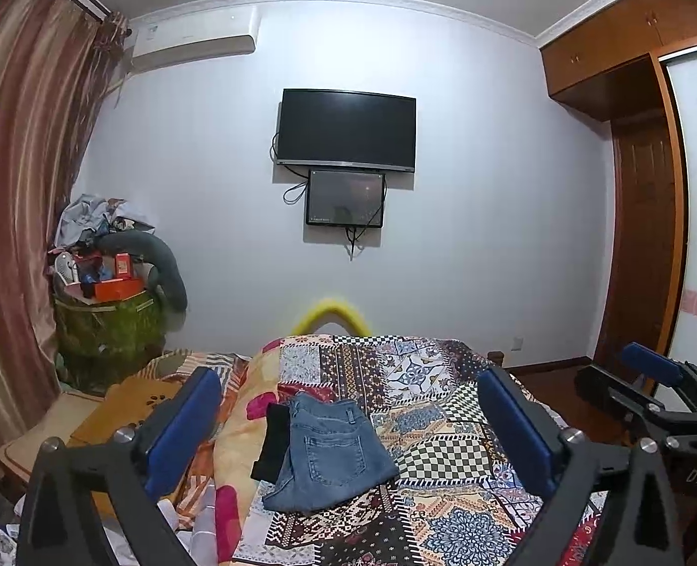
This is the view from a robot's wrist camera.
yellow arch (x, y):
(331, 307)
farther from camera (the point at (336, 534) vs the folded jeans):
The folded jeans
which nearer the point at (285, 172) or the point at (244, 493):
The point at (244, 493)
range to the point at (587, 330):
1.95 m
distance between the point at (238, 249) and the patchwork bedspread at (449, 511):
1.55 m
